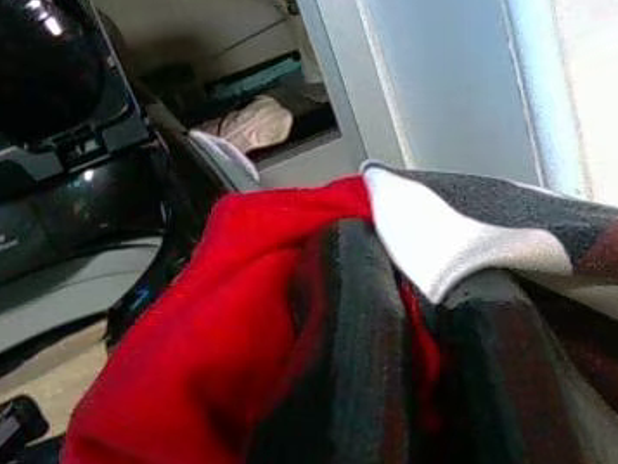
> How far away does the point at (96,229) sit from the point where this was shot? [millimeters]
The point at (96,229) sits about 679 mm away.
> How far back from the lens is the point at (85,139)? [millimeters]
Roughly 651 mm.
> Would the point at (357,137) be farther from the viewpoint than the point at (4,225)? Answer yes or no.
No
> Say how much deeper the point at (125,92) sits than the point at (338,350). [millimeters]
I'd say 586 mm.
